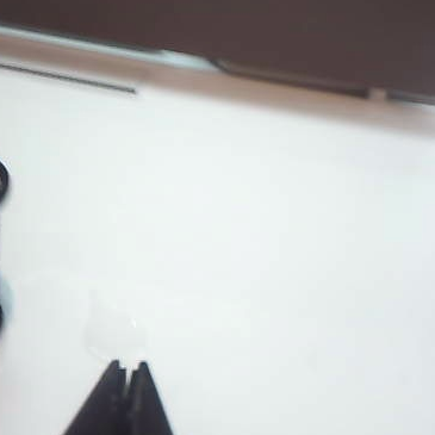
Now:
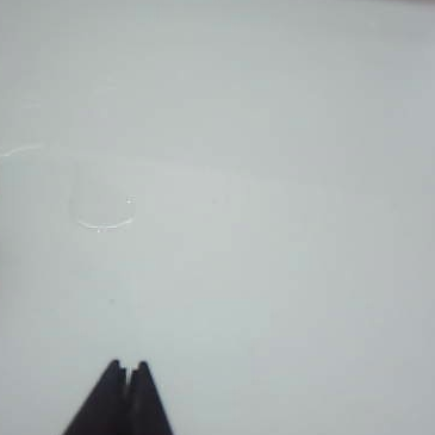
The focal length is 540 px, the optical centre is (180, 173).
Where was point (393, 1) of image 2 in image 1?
[386, 133]
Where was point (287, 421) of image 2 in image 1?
out of view
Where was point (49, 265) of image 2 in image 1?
[61, 395]
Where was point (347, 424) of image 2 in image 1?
out of view
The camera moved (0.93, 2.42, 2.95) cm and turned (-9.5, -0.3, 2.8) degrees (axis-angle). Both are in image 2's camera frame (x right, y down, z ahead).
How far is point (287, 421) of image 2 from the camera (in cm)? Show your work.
Same point in image 1: out of view, so can't triangulate
Depth ≈ 21.4 cm
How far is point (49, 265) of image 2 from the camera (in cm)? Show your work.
Same point in image 1: (61, 395)
Lens distortion: small
Without the rotation = (61, 395) rotated by (9.5, 0.3, -2.8) degrees = (78, 301)
Parallax in y = 301 − 265 = 36 px
Pixels from centre = 301 − 173 = 128 px
Depth = (focal length × move down − pixels from centre × move ahead) / parallax = (540 × 2.42 − 128 × 2.95) / 36 = (1306.8 − 377.6) / 36 = 929.2 / 36 = 25.8 cm
